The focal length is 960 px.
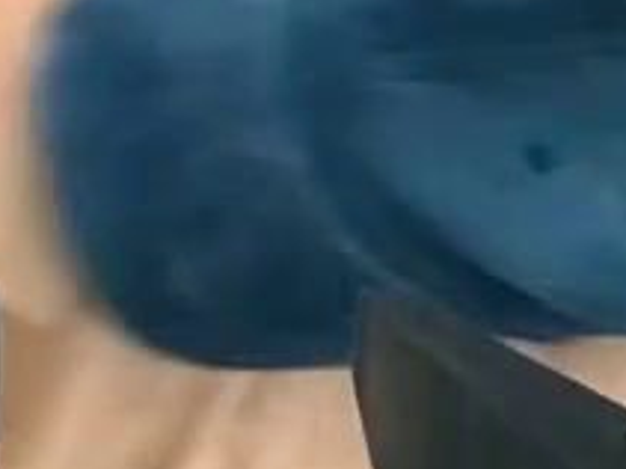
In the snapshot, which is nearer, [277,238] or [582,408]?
[582,408]

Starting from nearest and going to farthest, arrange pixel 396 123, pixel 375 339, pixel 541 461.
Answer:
pixel 541 461 → pixel 375 339 → pixel 396 123

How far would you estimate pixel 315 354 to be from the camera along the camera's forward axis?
30.9cm

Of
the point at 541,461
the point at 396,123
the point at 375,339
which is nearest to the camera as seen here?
the point at 541,461

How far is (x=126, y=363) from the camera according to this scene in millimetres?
308

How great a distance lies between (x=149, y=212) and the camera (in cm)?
28.5

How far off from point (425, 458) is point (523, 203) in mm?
200

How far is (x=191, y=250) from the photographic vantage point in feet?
0.945

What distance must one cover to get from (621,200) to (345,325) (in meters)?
0.083

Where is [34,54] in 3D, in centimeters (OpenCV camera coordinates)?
(-9.4, -6.1, 31.4)

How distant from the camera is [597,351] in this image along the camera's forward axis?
0.345 m

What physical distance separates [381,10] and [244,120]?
4.8 cm

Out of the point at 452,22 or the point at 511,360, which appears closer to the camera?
the point at 511,360

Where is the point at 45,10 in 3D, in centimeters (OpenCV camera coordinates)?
(-9.1, -7.7, 31.7)

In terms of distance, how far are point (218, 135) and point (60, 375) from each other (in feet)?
0.310

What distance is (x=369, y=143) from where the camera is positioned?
0.279m

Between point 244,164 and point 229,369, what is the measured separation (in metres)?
0.072

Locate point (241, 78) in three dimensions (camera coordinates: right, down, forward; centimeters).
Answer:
(-2.1, -4.5, 27.9)

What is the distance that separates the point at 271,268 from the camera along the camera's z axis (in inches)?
11.38

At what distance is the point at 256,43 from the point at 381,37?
3.5 cm

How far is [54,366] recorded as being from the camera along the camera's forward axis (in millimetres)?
303

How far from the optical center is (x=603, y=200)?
11.43 inches
